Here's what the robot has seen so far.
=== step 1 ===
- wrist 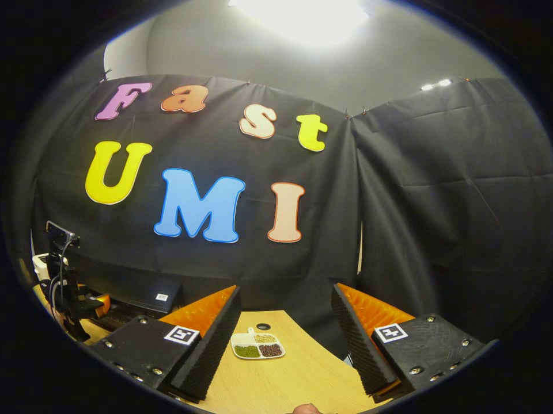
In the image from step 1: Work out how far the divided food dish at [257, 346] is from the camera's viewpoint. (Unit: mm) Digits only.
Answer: 402
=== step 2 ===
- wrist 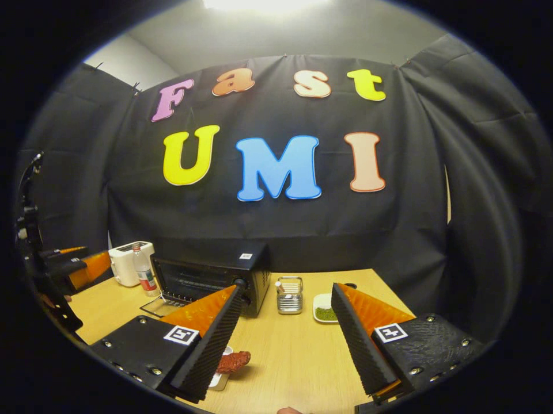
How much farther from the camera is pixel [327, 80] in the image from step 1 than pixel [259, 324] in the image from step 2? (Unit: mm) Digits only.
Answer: 651
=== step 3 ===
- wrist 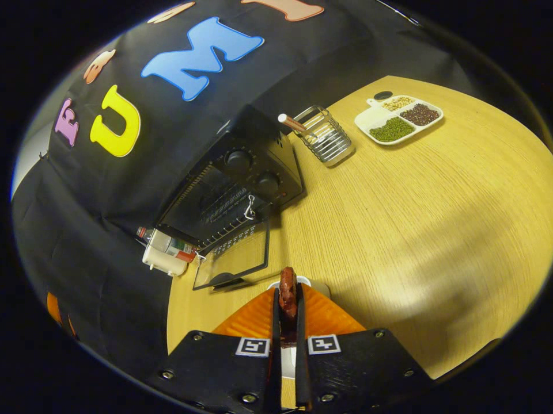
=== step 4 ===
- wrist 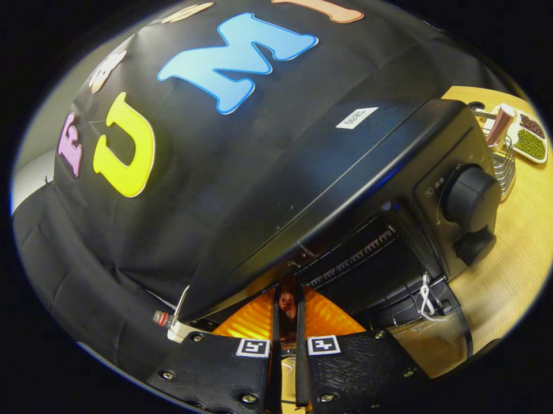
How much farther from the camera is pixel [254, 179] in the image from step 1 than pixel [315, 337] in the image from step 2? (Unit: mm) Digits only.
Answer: 435
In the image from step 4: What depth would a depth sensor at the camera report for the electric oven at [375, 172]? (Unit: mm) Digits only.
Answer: 66
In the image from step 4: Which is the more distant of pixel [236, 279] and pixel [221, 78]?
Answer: pixel [221, 78]
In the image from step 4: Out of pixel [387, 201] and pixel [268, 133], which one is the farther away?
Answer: pixel [268, 133]
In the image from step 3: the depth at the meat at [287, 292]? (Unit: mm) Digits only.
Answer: 107
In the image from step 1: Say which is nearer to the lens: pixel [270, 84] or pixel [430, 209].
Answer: pixel [430, 209]
